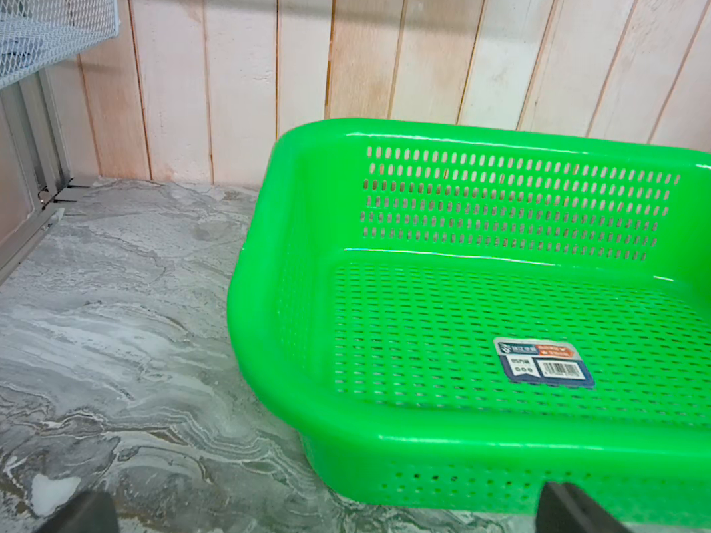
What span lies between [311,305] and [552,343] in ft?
0.529

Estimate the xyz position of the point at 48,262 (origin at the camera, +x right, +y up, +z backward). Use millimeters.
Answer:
(-231, 3, -321)

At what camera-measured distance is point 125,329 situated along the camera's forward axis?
0.915 ft

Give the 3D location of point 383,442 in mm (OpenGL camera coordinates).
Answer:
(7, -47, -131)

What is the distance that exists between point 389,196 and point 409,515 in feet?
0.680

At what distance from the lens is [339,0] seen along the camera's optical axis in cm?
39.8

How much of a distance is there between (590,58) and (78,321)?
489 millimetres

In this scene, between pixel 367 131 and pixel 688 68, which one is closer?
pixel 367 131

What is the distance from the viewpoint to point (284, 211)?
232 mm

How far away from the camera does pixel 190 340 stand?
27.9cm

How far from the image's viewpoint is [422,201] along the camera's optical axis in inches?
13.83

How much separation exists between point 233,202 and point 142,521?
0.901ft

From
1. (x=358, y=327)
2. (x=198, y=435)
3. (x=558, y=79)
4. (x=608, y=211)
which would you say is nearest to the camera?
(x=198, y=435)

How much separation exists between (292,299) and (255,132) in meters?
0.278

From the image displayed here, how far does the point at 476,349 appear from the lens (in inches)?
11.65

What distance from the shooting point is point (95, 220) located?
0.370 metres

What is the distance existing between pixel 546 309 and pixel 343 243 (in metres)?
0.157

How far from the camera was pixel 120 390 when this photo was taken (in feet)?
0.801

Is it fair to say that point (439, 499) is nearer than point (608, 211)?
Yes

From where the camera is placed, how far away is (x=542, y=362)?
29.3 centimetres

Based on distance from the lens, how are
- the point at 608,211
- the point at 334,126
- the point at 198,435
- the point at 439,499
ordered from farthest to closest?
the point at 608,211 > the point at 334,126 > the point at 198,435 > the point at 439,499

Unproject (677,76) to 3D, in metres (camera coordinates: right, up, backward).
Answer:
(0.316, 0.176, -0.456)

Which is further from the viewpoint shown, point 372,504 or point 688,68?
point 688,68
